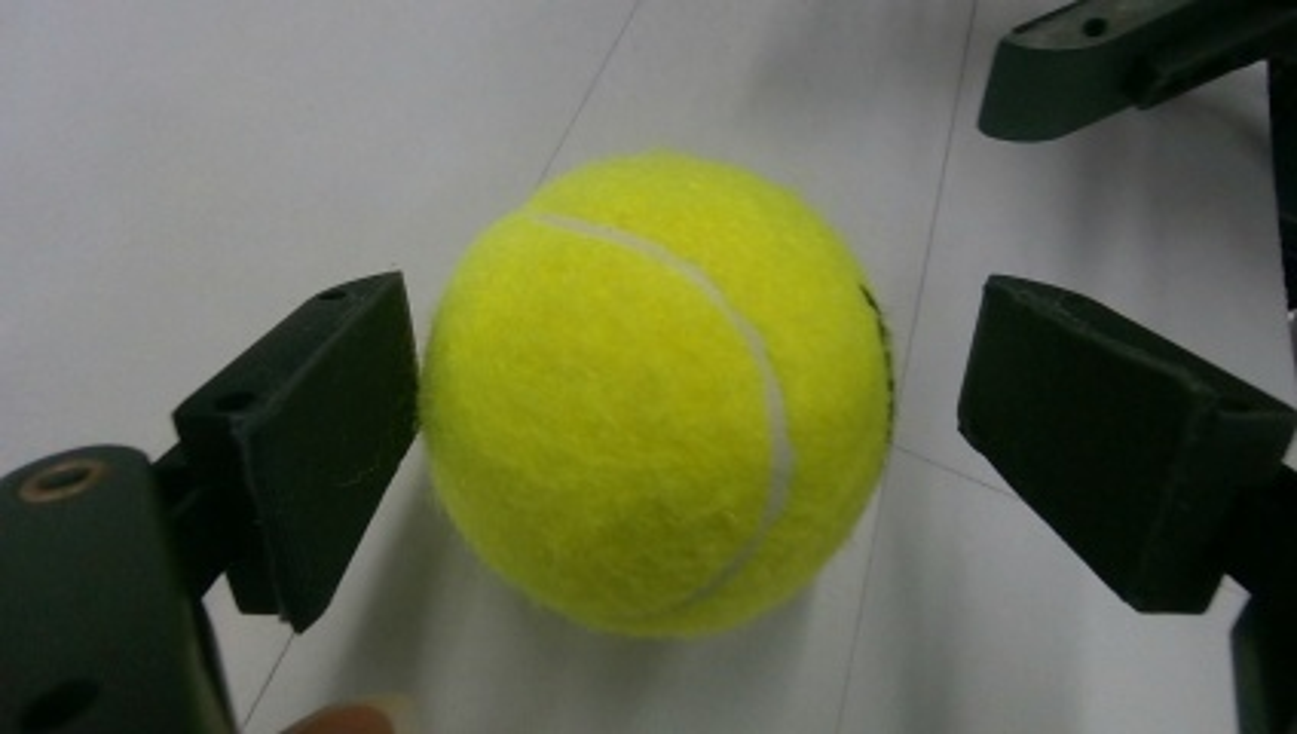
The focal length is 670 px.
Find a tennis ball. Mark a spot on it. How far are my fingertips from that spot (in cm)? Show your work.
Where the fingertips would meet: at (677, 338), depth ≈ 10.8 cm
Tennis ball: at (656, 402), depth ≈ 6.7 cm
Ahead = object depth - fingertip depth = 6.7 - 10.8 = -4.1 cm
Right of the fingertips ≈ -0.4 cm
Down from the fingertips ≈ 0.8 cm
Distance = √(ahead² + right² + down²) = √((-4.1)² + (-0.4)² + 0.8²) = 4.2 cm
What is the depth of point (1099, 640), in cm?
13.7
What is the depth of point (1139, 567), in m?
0.070
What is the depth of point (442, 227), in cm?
13.9
